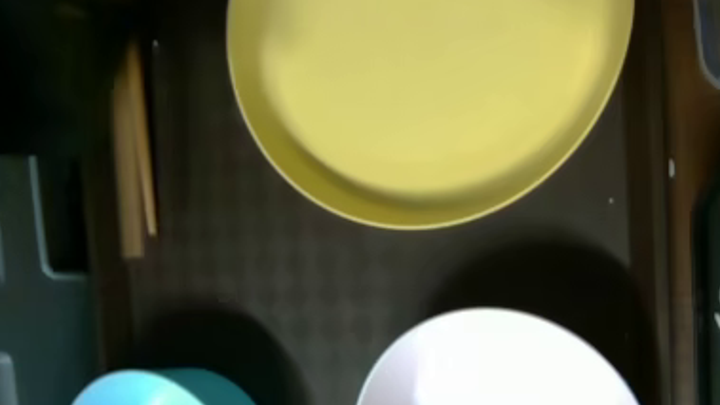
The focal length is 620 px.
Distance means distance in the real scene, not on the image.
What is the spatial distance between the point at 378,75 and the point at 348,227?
7.4 centimetres

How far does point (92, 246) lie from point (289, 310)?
0.127 metres

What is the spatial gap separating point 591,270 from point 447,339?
69mm

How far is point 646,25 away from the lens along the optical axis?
0.250 metres

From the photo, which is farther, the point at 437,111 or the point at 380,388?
the point at 437,111

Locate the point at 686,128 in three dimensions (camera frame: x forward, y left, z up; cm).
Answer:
(24.3, -13.4, 3.0)

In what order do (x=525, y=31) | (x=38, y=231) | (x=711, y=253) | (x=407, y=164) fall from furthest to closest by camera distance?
(x=38, y=231)
(x=407, y=164)
(x=525, y=31)
(x=711, y=253)

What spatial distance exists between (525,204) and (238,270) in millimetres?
155

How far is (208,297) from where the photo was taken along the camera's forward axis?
341 mm

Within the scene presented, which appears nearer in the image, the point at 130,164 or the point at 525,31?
the point at 525,31

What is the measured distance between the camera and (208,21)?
0.338 metres

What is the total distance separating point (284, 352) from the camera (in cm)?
32.2

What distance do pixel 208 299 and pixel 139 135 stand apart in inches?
3.84

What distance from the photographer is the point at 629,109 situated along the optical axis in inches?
9.95

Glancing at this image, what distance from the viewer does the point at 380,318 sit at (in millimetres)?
300

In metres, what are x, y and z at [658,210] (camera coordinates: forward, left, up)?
(0.247, -0.124, -0.003)

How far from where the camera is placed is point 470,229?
281 millimetres

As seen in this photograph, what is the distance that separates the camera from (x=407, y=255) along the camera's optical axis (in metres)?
0.294

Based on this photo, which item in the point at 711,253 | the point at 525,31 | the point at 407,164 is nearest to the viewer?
the point at 711,253

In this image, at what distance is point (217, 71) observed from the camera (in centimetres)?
33.6

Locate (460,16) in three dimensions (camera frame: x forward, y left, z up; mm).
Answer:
(280, -46, 83)

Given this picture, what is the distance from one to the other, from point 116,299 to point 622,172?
28.0cm
